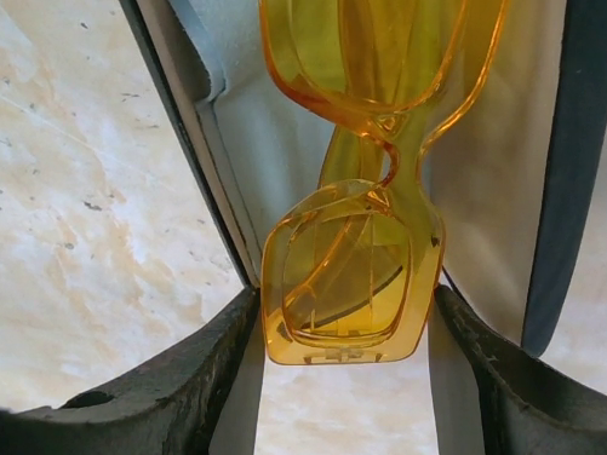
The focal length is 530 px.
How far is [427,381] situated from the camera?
0.820 feet

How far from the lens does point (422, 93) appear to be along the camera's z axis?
0.107 metres

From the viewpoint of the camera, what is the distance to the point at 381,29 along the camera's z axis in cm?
10.3

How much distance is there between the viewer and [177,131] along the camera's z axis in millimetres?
177

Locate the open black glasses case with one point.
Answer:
(584, 114)

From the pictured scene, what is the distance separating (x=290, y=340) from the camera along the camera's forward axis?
14.4 centimetres

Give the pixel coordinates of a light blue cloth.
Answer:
[256,126]

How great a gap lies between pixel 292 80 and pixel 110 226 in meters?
0.133

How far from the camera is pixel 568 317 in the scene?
0.201m

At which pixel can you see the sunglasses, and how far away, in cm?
(353,258), 13.1 cm

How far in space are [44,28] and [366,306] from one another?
0.123 metres

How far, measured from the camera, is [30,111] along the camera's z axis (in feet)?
0.597

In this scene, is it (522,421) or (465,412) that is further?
(465,412)

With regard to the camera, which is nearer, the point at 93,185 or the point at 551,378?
the point at 551,378

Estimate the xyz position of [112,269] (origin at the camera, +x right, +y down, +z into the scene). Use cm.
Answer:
(-8.0, 1.8, 23.3)

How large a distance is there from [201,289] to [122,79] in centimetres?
9.8

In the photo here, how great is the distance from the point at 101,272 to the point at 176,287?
3.3 centimetres

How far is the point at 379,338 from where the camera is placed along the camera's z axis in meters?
0.144

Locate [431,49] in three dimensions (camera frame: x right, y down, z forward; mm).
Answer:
(26, -36, 103)

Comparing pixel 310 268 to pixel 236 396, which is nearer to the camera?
pixel 236 396
